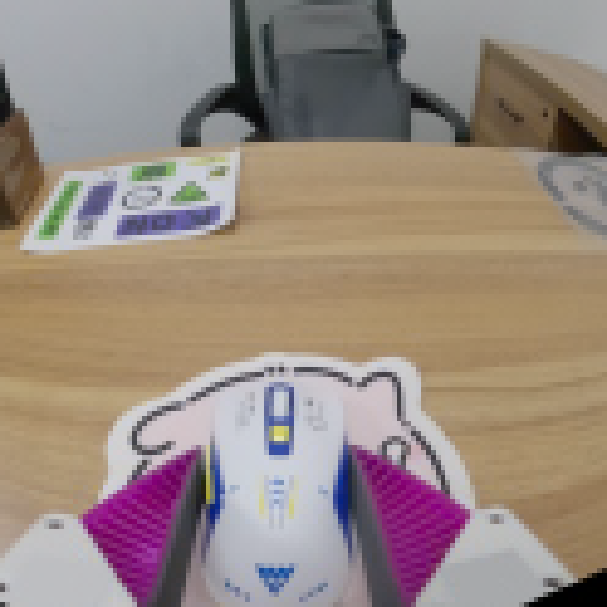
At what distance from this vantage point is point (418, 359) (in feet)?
0.846

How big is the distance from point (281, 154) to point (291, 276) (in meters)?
0.190

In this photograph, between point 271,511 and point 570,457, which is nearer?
point 271,511

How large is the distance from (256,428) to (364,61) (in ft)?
3.124

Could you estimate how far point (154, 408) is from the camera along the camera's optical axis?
0.226 m

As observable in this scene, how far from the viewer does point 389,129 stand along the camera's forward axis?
35.09 inches

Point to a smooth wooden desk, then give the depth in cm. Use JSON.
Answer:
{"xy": [12, 354], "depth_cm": 25.0}

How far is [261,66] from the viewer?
0.968m

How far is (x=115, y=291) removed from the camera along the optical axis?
11.57 inches

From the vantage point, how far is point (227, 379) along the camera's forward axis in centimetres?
24.2

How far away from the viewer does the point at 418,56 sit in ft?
4.279

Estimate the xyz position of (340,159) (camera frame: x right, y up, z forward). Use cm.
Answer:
(4.0, 15.0, 43.0)

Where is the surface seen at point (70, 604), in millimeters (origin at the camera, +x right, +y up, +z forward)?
(-45, -62, 60)

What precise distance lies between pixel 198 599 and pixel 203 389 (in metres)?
0.120

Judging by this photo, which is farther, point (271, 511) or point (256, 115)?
point (256, 115)

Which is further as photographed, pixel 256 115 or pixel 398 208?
pixel 256 115

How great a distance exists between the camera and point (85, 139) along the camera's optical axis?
4.785 ft

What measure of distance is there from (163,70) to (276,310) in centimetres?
140.4
